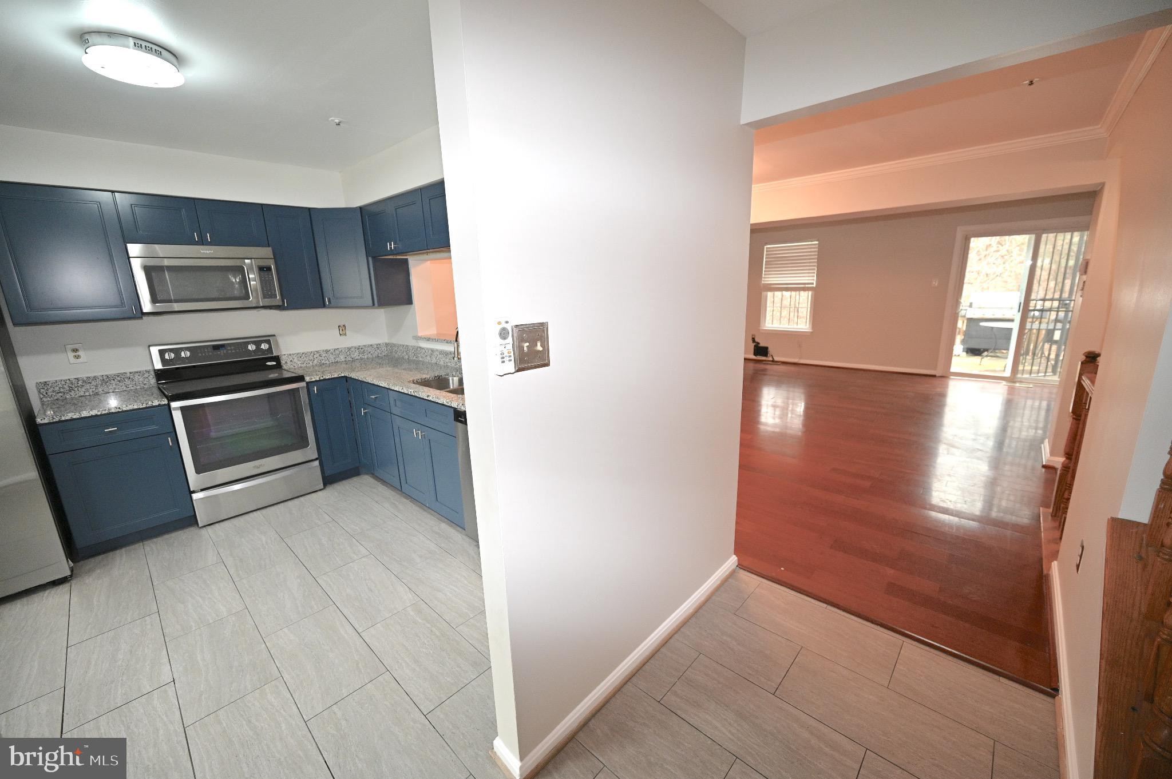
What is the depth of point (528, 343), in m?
1.25
